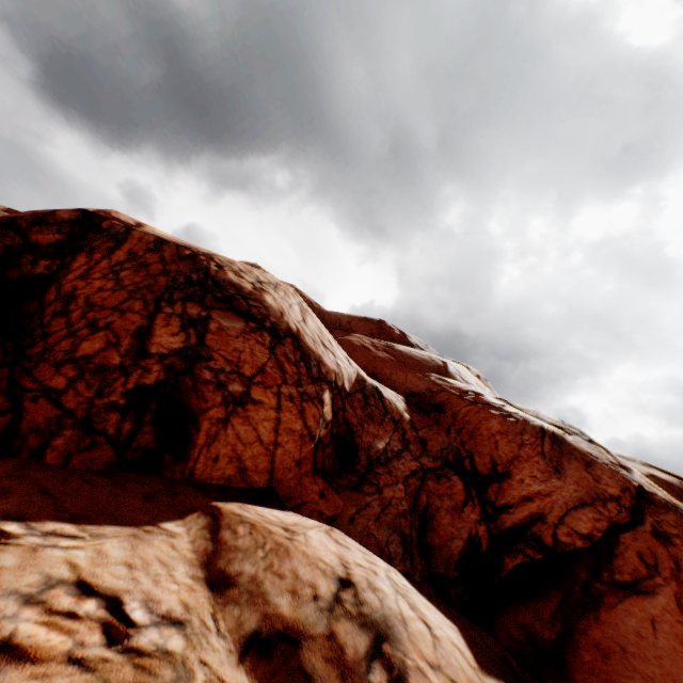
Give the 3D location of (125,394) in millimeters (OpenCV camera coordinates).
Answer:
(-4487, 1097, 7090)

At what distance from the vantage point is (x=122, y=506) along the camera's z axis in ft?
19.5

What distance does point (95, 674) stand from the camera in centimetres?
336

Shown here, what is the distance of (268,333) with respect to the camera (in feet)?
30.8

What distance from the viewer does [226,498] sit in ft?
24.4

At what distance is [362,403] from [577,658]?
1054 centimetres

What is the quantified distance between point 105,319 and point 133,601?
5606mm

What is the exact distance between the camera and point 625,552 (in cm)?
1214

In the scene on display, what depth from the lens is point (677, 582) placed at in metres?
11.5

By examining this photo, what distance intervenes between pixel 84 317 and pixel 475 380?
1928 centimetres

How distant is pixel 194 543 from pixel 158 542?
0.60 meters

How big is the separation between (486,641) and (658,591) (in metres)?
9.77

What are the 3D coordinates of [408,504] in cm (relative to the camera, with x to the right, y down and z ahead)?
(217, 529, 1110)

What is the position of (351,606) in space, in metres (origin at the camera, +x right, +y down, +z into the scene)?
(0.16, 4.10, 5.29)

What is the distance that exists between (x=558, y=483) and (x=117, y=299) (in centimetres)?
1474

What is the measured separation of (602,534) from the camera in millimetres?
12469

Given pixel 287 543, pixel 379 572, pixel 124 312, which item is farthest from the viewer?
pixel 124 312

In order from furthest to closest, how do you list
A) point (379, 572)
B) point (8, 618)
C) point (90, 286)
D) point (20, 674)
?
point (90, 286), point (379, 572), point (8, 618), point (20, 674)

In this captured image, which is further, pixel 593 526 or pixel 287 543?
pixel 593 526

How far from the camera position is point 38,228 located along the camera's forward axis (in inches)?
348

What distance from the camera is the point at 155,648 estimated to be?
391 cm

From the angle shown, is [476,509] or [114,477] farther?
[476,509]
